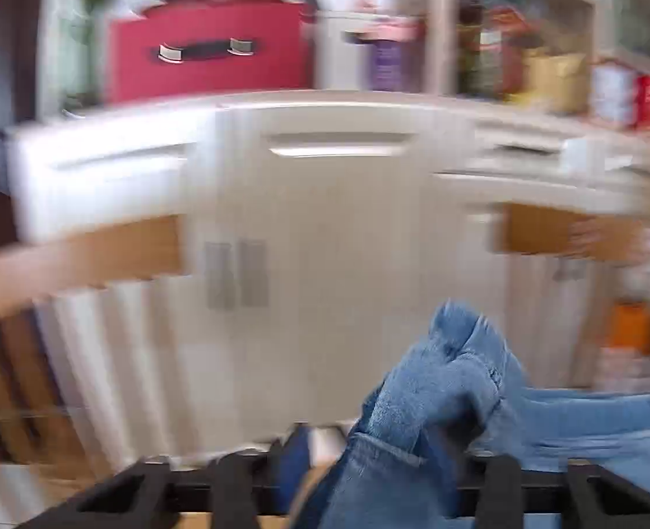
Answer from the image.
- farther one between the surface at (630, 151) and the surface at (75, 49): The surface at (630, 151)
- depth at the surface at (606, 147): 83.5 cm
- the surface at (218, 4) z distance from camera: 66.8 cm
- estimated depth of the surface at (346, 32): 76.8 cm
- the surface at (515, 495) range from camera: 7.1 cm
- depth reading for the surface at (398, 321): 89.5 cm
